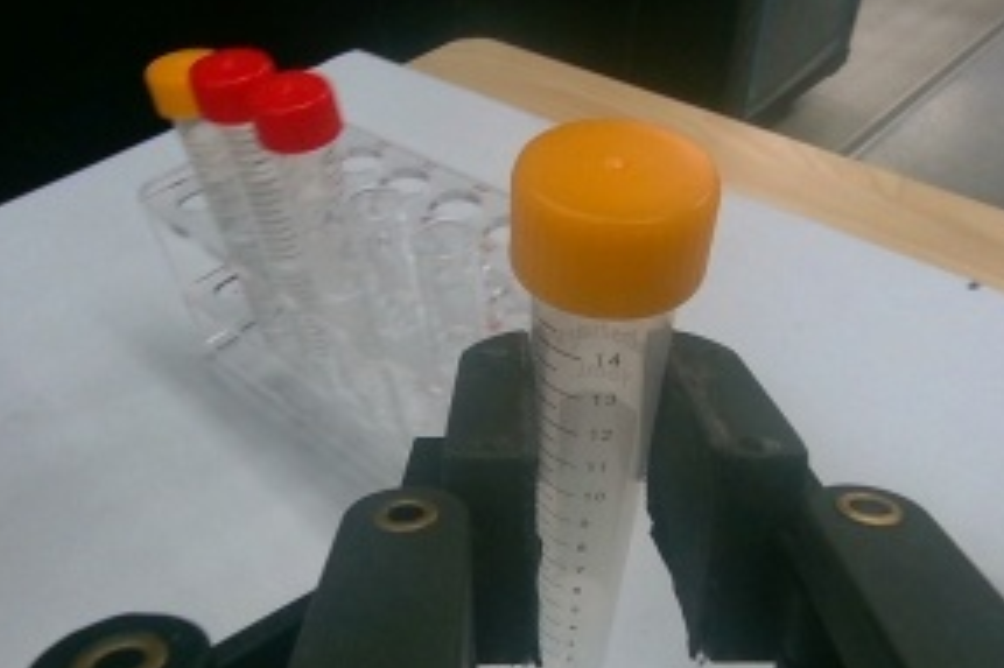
> Relative to the foremost orange-capped tube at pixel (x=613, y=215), tell me if the red cap at pixel (x=295, y=106) is right or left in the image.
left
> Which way, closer to the camera or farther from it, must the red cap at pixel (x=295, y=106) be carried to arrive at the foremost orange-capped tube?
closer
> Is the red cap at pixel (x=295, y=106) too big across to fit between gripper fingers set to 3 cm? Write 1 for yes and 0 for no.
0
> In the photo, compared with the red cap at pixel (x=295, y=106), is the foremost orange-capped tube down or up?
down
